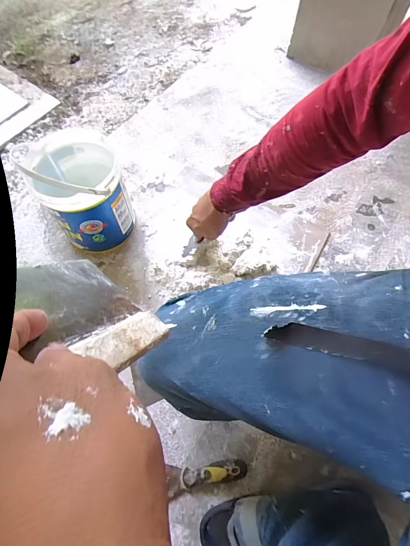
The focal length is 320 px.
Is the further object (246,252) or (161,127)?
(161,127)

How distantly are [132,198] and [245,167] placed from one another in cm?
43.1

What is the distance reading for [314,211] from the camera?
801 mm

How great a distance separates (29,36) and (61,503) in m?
1.875

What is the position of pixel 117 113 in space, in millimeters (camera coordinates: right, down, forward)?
(-340, -621, 1232)

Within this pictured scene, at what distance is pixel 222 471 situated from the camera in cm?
53.9

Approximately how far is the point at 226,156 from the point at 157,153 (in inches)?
7.49

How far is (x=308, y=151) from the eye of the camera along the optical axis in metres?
0.394

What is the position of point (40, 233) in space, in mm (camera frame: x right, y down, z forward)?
(-384, -91, 742)

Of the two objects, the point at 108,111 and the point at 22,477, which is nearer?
the point at 22,477

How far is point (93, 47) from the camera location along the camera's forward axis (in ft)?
4.635

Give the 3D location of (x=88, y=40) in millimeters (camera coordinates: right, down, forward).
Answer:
(-526, -1046, 1427)

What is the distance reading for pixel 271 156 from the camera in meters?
0.422

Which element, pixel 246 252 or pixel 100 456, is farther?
pixel 246 252

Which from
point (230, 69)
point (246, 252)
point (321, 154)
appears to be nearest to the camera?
point (321, 154)

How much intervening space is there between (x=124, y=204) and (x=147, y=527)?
0.638 metres

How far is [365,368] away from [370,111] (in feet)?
0.846

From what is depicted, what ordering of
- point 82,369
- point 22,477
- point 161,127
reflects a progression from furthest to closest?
point 161,127 > point 82,369 > point 22,477

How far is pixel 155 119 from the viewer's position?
3.023 ft

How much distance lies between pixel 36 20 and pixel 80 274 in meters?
1.773

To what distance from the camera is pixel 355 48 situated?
96.2 centimetres

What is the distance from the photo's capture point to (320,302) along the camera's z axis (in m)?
0.362

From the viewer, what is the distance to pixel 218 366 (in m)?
0.378
